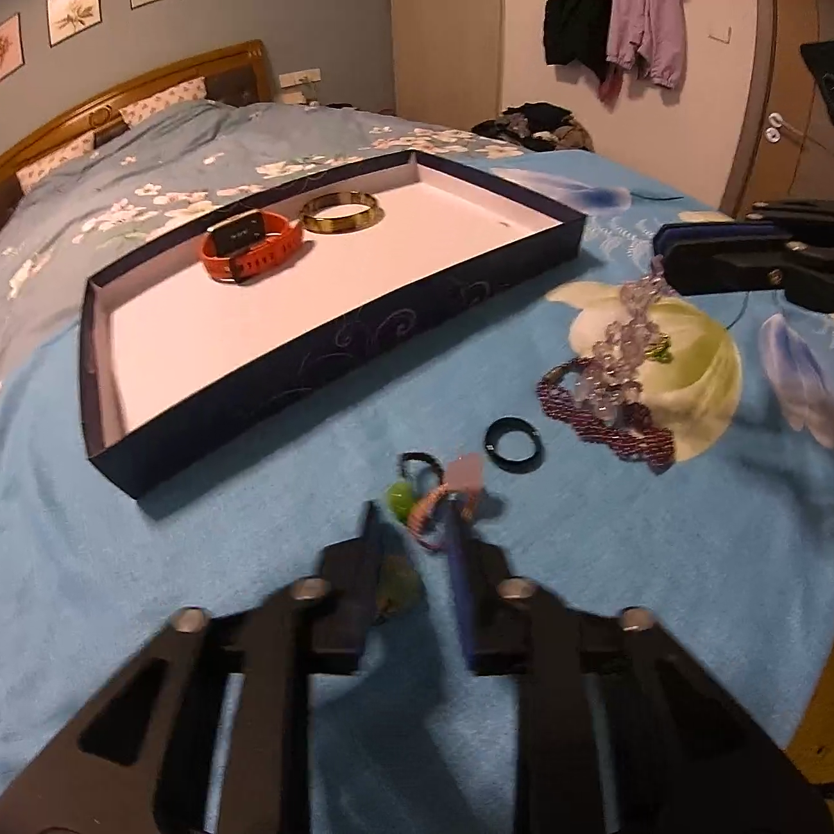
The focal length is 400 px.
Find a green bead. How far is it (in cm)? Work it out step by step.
Location: (401, 493)
Endpoints: (396, 481), (406, 522)
Size in the image = √((406 - 396)² + (522 - 481)²) = 42 px
Physical size ≈ 1.4 cm
Distance from the camera = focal length × physical size / size in the image = 400 × 1.4 / 42 = 13.3 cm
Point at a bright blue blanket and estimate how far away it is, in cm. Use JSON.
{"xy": [94, 554], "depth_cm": 11.6}
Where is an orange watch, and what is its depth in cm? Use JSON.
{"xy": [247, 235], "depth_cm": 24.8}
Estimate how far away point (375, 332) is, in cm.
16.7
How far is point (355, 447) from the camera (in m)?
0.150
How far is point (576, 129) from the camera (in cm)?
123.4
